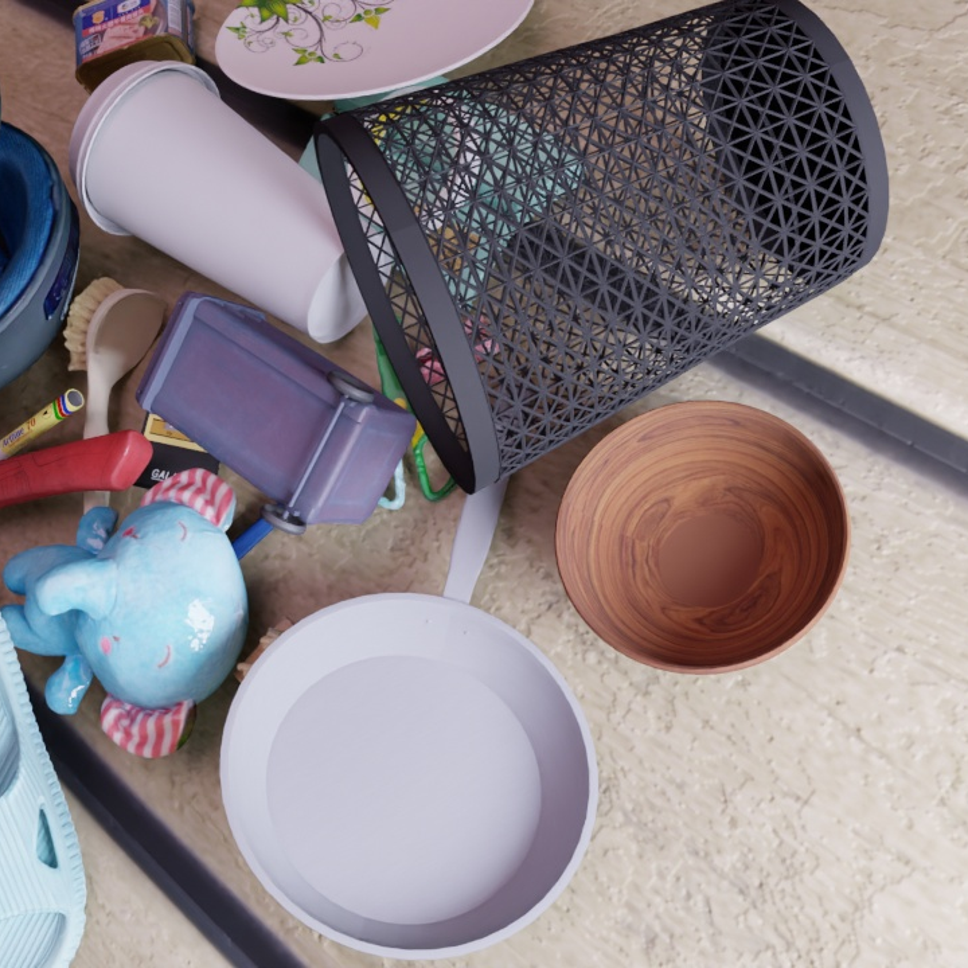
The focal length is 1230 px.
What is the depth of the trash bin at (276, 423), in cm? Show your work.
Opposite edges: (158, 339), (384, 490)
True size across the view ≈ 16.8 cm
Size in the image = √((384 − 158)² + (490 − 339)²) = 272 px
Distance from the camera = focal length × true size / size in the image = 1230 × 16.8 / 272 = 76.0 cm
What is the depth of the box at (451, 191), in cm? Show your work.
Opposite edges: (518, 113), (381, 275)
True size across the view ≈ 14.4 cm
Size in the image = √((518 − 381)² + (275 − 113)²) = 212 px
Distance from the camera = focal length × true size / size in the image = 1230 × 14.4 / 212 = 83.5 cm
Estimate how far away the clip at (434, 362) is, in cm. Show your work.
Opposite edges: (420, 367), (490, 331)
True size across the view ≈ 5.1 cm
Size in the image = √((490 − 420)² + (367 − 331)²) = 79 px
Distance from the camera = focal length × true size / size in the image = 1230 × 5.1 / 79 = 79.4 cm
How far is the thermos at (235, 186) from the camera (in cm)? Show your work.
Opposite edges: (68, 143), (362, 298)
True size across the view ≈ 22.9 cm
Size in the image = √((362 − 68)² + (298 − 143)²) = 332 px
Distance from the camera = focal length × true size / size in the image = 1230 × 22.9 / 332 = 84.8 cm
